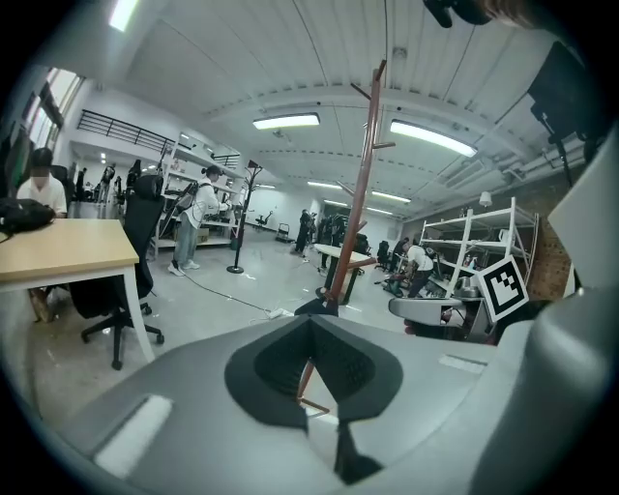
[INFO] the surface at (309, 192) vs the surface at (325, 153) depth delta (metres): 1.94
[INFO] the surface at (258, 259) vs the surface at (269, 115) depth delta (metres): 1.08
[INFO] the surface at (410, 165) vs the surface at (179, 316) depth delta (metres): 1.65
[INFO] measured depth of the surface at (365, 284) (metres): 3.30
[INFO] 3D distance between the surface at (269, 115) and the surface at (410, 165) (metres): 3.11
